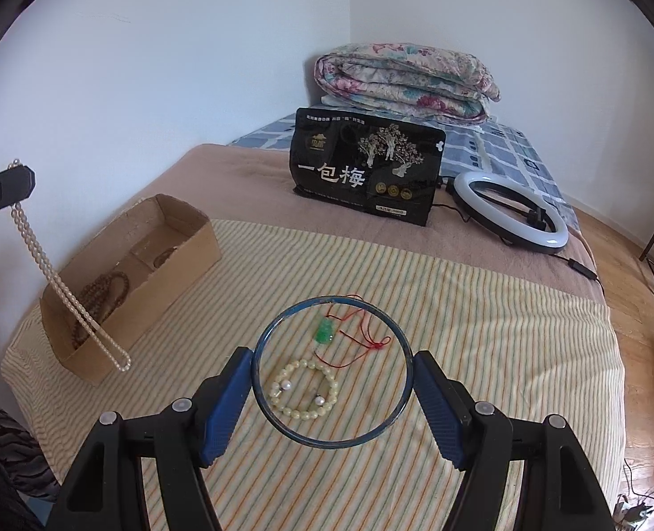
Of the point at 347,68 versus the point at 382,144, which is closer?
the point at 382,144

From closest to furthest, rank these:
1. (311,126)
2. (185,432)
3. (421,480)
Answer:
(185,432), (421,480), (311,126)

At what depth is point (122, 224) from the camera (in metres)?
0.34

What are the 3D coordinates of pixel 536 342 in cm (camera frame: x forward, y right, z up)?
(24.0, 24.3, -8.6)

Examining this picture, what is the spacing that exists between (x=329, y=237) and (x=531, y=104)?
4.858 ft

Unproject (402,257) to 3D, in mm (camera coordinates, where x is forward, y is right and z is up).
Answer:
(344, 97, 11)

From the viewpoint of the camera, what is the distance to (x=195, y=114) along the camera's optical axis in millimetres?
603

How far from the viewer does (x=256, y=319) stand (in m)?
0.28

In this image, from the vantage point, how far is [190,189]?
1.641ft

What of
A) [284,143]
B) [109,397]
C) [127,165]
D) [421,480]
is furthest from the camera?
[284,143]

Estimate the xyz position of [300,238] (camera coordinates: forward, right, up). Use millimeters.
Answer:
(374, -37, 38)

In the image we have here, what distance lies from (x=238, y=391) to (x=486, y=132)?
1.24 metres

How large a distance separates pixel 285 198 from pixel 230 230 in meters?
0.12

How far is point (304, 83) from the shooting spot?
0.99 meters

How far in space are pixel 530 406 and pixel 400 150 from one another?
0.36 m

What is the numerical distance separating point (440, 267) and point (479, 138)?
31.83 inches

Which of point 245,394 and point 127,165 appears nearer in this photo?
point 245,394

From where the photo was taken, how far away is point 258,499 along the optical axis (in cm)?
15.5

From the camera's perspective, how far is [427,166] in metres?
0.35

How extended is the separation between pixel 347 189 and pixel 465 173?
261mm

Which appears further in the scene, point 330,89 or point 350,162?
point 330,89

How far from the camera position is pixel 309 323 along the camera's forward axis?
0.28 meters

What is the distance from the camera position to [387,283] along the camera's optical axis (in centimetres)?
31.3
